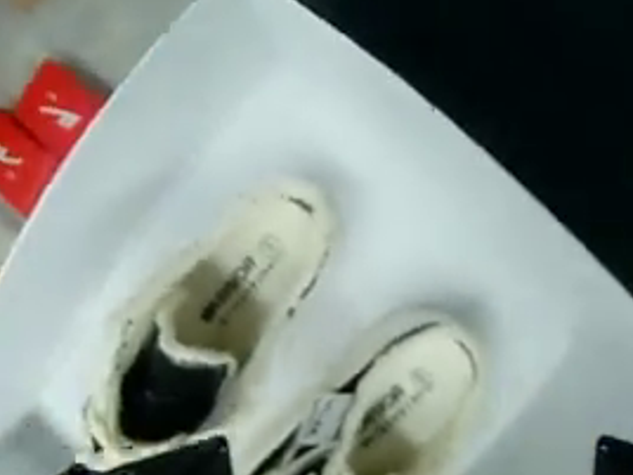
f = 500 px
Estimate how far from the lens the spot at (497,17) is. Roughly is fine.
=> Roughly 13 in.
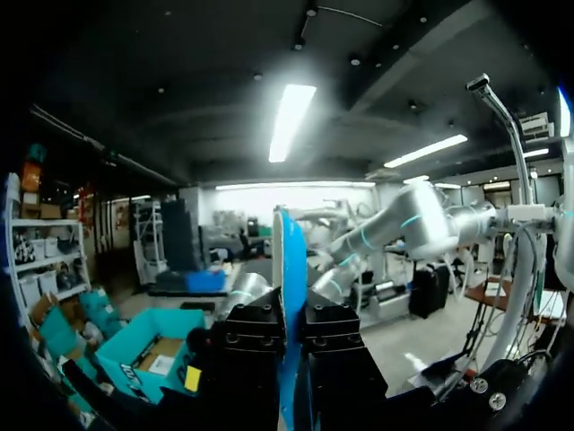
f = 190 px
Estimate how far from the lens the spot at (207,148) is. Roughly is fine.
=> Roughly 137 in.
